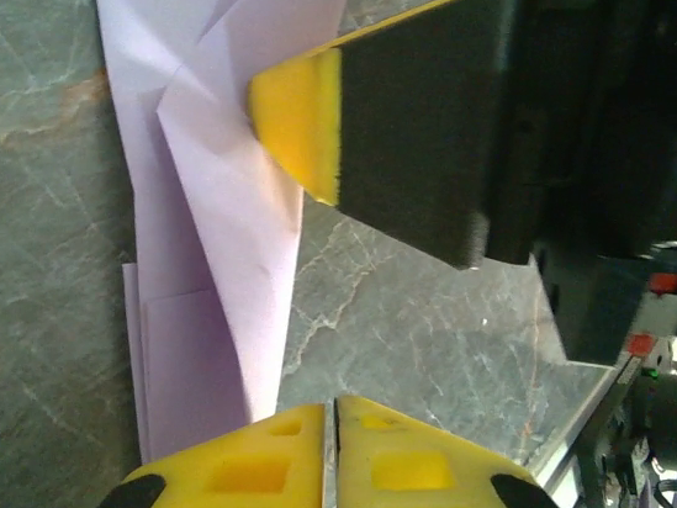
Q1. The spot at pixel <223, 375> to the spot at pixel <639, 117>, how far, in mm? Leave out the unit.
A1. 101

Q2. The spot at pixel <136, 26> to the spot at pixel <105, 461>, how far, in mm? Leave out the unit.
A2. 95

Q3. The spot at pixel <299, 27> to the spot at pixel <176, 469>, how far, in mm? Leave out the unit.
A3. 118

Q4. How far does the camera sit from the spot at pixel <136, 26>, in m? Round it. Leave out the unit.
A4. 0.11

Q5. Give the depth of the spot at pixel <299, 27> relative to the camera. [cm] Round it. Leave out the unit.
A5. 14

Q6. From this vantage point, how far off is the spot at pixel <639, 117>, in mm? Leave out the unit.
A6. 80

